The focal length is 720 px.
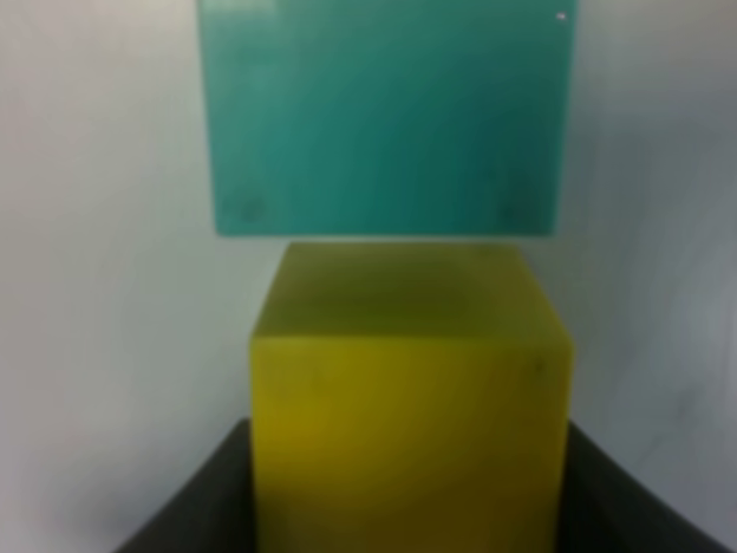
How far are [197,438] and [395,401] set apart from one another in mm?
69

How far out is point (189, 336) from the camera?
0.138 metres

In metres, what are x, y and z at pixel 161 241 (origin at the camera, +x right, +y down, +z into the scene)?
(-0.037, -0.006, 0.131)

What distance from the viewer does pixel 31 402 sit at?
13.9 centimetres

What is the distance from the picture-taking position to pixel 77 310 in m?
0.134

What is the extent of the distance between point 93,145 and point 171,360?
4.2cm

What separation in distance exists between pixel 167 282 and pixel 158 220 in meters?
0.012

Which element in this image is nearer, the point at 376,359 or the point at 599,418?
the point at 376,359

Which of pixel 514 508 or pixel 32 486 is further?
pixel 32 486

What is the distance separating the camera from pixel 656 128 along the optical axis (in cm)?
12.6

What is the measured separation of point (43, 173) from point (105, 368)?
0.038 m

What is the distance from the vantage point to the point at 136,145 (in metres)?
0.125

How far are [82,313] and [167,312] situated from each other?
0.050ft

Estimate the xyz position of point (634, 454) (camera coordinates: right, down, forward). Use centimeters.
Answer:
(3.9, 2.6, 10.7)

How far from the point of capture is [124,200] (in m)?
0.127

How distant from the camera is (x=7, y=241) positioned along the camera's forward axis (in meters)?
0.128

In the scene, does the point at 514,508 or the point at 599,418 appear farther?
the point at 599,418

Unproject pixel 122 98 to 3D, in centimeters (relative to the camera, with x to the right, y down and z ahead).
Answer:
(-4.1, -3.0, 12.2)

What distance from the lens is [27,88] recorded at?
0.119 meters

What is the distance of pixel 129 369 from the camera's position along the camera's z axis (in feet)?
0.456

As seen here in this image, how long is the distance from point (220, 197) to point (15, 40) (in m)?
0.040
